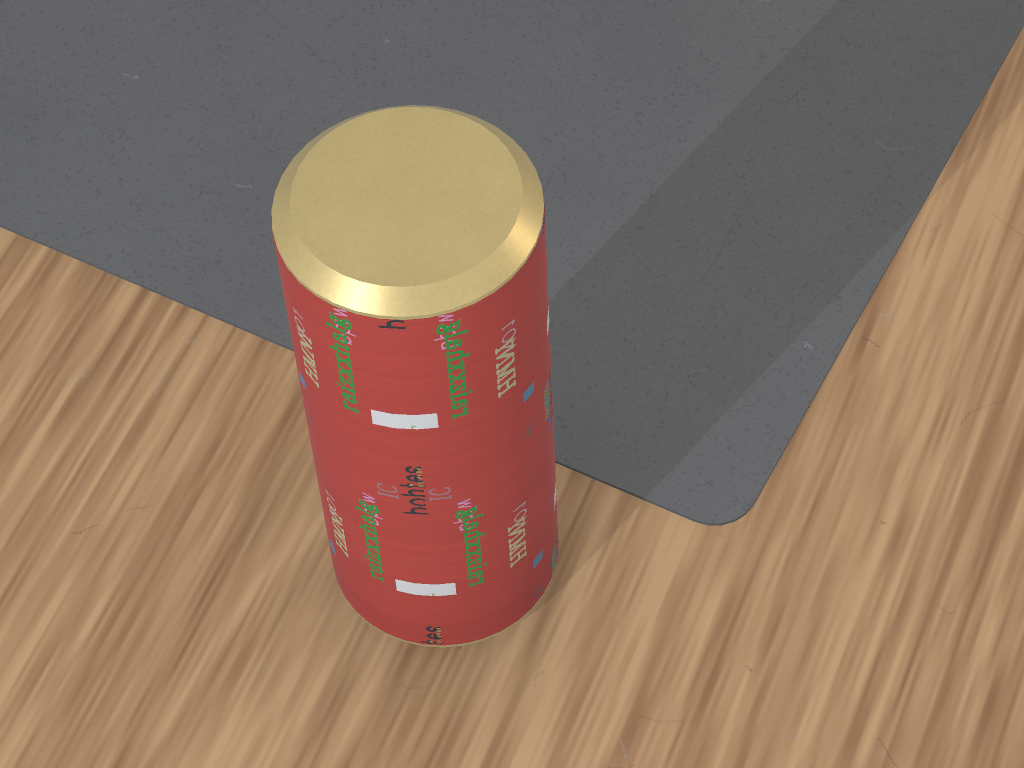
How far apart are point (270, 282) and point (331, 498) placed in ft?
0.367

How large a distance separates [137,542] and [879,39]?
9.66 inches

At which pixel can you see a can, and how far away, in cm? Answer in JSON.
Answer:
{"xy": [425, 367], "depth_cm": 48.4}

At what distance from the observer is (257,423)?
2.022ft

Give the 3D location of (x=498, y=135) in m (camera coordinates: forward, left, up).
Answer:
(0.492, 0.003, 0.049)

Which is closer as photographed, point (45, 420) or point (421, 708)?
point (421, 708)

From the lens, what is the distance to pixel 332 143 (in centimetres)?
49.1

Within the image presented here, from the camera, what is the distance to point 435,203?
1.579ft

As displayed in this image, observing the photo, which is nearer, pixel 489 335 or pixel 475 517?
pixel 489 335

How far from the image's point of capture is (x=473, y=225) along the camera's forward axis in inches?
18.81

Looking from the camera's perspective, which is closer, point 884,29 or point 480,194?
point 480,194

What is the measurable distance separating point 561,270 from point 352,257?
17.1 cm

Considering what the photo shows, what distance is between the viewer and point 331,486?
1.764ft

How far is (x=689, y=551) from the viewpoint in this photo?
0.591m

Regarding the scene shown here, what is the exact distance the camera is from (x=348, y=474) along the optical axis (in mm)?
525

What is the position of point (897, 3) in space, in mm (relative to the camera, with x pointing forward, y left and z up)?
(689, -106, 105)

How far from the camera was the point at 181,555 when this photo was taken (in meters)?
0.595

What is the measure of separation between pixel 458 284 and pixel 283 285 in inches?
1.59
